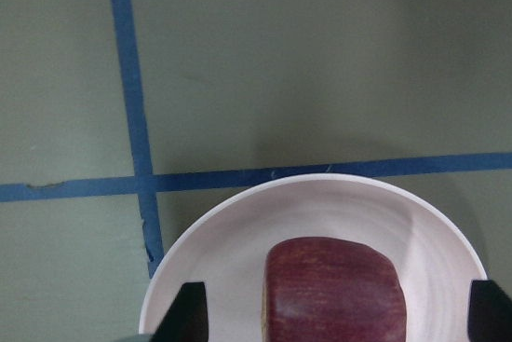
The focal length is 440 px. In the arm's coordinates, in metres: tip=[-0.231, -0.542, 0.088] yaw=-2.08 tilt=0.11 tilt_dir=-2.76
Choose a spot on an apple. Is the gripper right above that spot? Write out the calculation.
Apple: at (335, 319)
Spot straight below the gripper: (322, 236)
Offset right in the picture ≈ 0.002 m
Offset up in the picture ≈ -0.023 m
Picture right, in the arm's axes = (cos(yaw), sin(yaw)) = (cos(-2.08), sin(-2.08)) = (-0.487, -0.873)
Picture up, in the arm's axes = (-sin(yaw), cos(yaw)) = (0.873, -0.487)
Move = offset right × picture right + offset up × picture up = 0.002 × (-0.487, -0.873) + (-0.023) × (0.873, -0.487) = (-0.021, 0.009) m
Target = tip + move = (-0.231, -0.542) + (-0.021, 0.009) = (-0.252, -0.533) m
Length of the move = √((-0.021)² + 0.009²) = 0.023 m
Lined up (within 0.02 m)? 0.023 ≥ 0.02, so no
